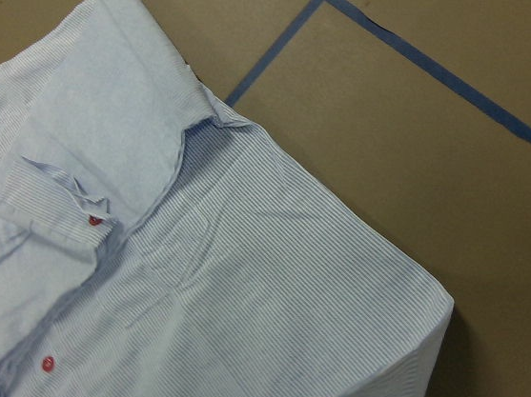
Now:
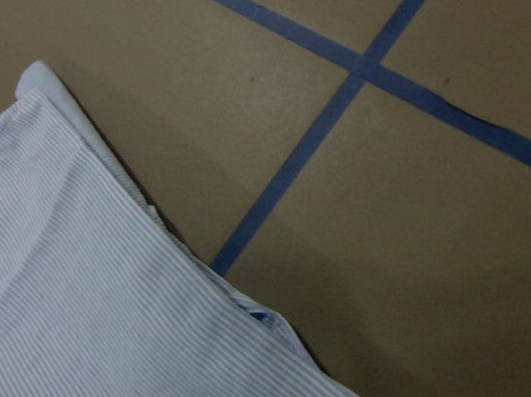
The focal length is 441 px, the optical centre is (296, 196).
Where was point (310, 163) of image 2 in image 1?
[286, 45]
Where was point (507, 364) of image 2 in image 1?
[371, 148]
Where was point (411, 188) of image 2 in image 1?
[339, 61]
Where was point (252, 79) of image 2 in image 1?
out of view
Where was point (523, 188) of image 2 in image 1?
[395, 64]
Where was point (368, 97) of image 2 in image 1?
[324, 10]
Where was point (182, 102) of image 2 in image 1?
[211, 4]
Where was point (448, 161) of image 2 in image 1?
[361, 48]
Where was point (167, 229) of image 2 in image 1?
[198, 80]
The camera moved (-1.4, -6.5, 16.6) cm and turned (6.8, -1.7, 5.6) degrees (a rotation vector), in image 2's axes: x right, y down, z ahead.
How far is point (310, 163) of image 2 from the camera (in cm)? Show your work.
Match in image 1: (286, 45)
Lens distortion: small
Without the rotation = (286, 45) rotated by (-6.8, 1.7, -5.6) degrees = (287, 102)
Parallax in y = 102 − 163 = -61 px
Pixels from centre = 102 − 196 = -94 px
Depth = (focal length × move down − pixels from centre × move ahead) ÷ parallax = (441 × (-6.5) − (-94) × 16.6) ÷ (-61) = (-2866.5 − (-1560.4)) ÷ (-61) = -1306.1 ÷ (-61) = 21.4 cm
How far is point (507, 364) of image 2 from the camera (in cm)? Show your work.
Match in image 1: (371, 148)
Lens distortion: small
Without the rotation = (371, 148) rotated by (-6.8, 1.7, -5.6) degrees = (381, 193)
Parallax in y = 193 − 364 = -171 px
Pixels from centre = 193 − 196 = -3 px
Depth = (focal length × move down − pixels from centre × move ahead) ÷ parallax = (441 × (-6.5) − (-3) × 16.6) ÷ (-171) = (-2866.5 − (-49.8)) ÷ (-171) = -2816.7 ÷ (-171) = 16.5 cm
